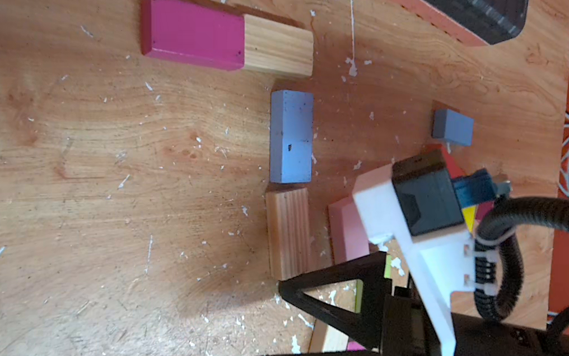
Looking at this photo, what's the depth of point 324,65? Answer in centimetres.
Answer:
30.2 centimetres or so.
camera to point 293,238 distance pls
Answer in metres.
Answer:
Estimated at 0.272 metres.
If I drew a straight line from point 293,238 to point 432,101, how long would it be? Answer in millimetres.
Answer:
My estimate is 226 millimetres.
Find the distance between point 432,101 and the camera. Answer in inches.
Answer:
Somewhere near 15.9 inches.
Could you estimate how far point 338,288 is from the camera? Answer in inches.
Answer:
Roughly 12.8 inches.
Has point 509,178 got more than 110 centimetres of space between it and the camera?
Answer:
no
